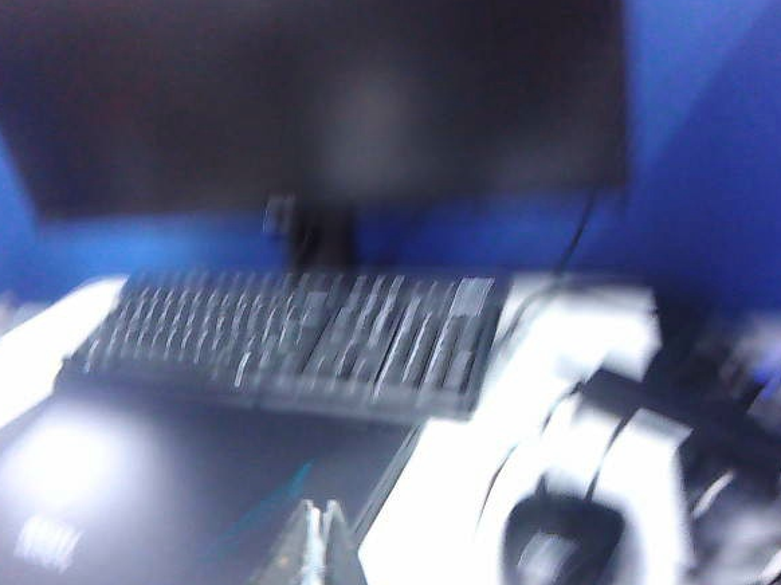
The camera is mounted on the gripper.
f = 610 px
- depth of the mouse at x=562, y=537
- 30.2 centimetres
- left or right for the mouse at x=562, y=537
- right
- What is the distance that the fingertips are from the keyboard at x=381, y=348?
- 42.2 centimetres
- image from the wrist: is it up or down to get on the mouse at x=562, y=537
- down
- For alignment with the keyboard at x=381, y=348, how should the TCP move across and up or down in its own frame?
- 0.7 centimetres to the right, 24.3 centimetres down
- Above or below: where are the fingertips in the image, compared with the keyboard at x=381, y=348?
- below
